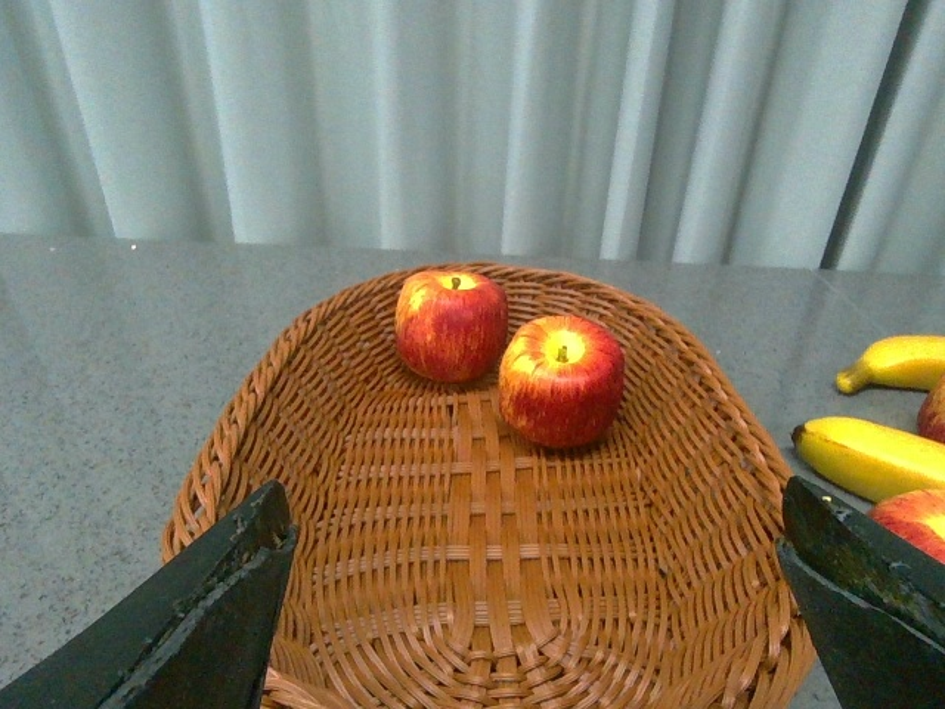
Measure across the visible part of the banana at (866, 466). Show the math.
Physical span ~ 4.0 cm
Edges: (859, 494), (878, 424)
Span in the image = sqrt((878 - 859)**2 + (494 - 424)**2) = 73 px
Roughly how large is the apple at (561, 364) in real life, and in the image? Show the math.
Physical span ~ 7.2 cm
Edges: (561, 316), (561, 446)
Span in the image = 446 - 316 = 130 px
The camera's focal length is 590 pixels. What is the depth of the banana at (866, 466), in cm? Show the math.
Distance from the camera = focal length * physical span / span in the image = 590 * 4.0 / 73 = 32.3 cm
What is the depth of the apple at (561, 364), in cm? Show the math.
Distance from the camera = focal length * physical span / span in the image = 590 * 7.2 / 130 = 32.7 cm
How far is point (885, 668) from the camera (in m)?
0.077
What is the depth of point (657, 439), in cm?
31.8
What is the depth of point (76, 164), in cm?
65.5
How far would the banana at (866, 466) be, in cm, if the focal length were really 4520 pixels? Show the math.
Distance from the camera = focal length * physical span / span in the image = 4520 * 4.0 / 73 = 247.7 cm
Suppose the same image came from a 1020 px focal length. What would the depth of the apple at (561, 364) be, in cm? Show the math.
Distance from the camera = focal length * physical span / span in the image = 1020 * 7.2 / 130 = 56.5 cm
